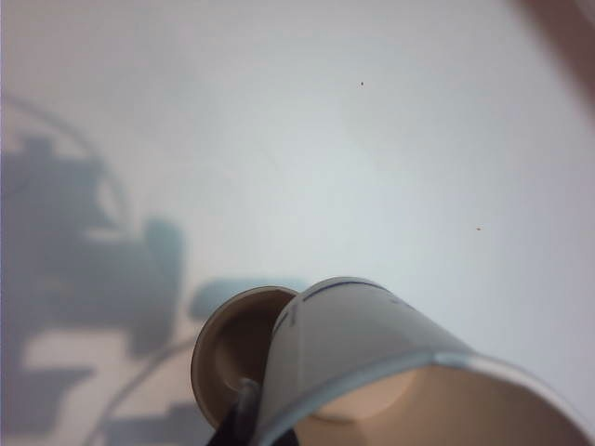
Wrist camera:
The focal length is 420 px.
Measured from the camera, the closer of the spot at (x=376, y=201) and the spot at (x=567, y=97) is the spot at (x=376, y=201).
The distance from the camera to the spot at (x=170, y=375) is 28.8cm.
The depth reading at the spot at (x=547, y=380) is 35.0cm.
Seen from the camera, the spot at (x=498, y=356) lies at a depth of 34.7cm.
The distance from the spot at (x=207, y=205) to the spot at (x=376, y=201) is 13.8cm.
